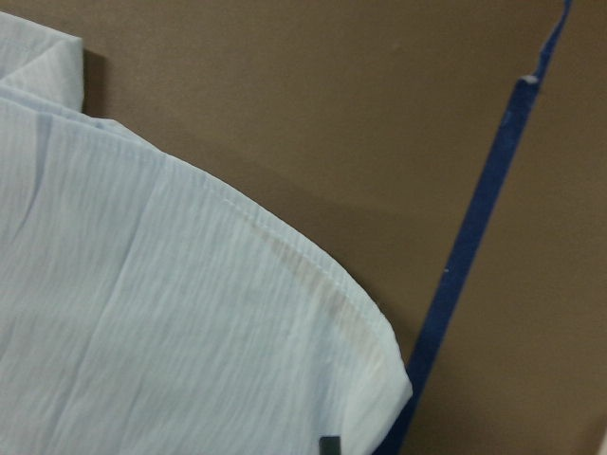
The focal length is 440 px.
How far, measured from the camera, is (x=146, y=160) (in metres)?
0.207

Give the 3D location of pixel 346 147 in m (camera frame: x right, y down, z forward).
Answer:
(0.019, -0.036, 0.198)

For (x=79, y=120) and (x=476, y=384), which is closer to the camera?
(x=476, y=384)

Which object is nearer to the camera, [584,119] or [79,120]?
[584,119]

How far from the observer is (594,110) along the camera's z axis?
0.183m

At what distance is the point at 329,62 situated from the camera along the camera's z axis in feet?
0.657

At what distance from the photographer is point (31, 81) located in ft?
0.727

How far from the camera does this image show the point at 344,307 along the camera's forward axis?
0.588 feet

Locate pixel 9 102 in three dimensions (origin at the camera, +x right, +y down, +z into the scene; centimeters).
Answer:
(-14.7, -6.2, 21.8)

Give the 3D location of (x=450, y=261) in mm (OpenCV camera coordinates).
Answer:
(63, 15, 190)

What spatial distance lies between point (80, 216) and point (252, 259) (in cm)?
8.8

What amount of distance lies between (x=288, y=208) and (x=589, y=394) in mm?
148

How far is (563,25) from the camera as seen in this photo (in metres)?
0.186

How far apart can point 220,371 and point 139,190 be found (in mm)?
91

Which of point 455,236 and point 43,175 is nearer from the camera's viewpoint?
point 455,236

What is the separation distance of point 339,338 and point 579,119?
0.136 m

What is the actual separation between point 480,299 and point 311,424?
0.087 meters

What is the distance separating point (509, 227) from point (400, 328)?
64 mm

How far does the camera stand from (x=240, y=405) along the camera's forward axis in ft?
0.599

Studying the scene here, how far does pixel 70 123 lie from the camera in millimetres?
213

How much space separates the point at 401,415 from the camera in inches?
7.53
